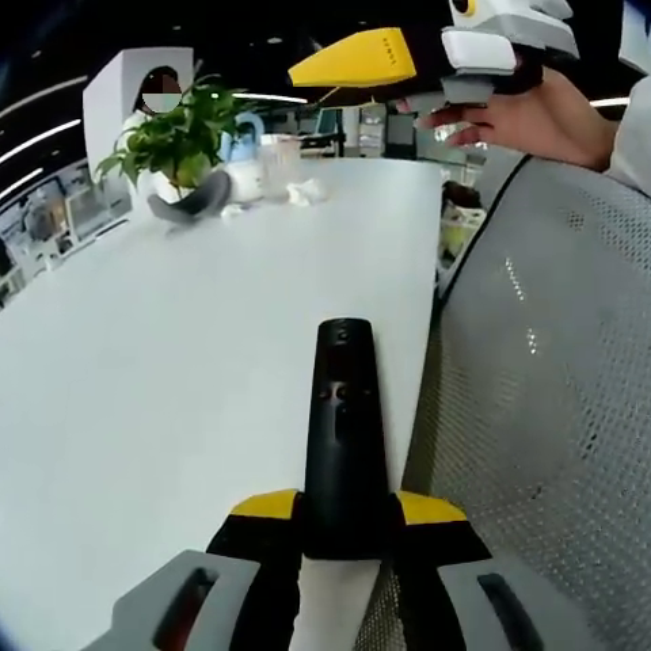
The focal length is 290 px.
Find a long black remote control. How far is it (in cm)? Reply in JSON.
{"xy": [346, 494], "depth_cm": 10.2}
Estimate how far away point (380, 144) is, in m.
4.444
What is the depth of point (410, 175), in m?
0.755
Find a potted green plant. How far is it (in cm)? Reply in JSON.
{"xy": [175, 145], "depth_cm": 38.8}
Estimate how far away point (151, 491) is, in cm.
11.7
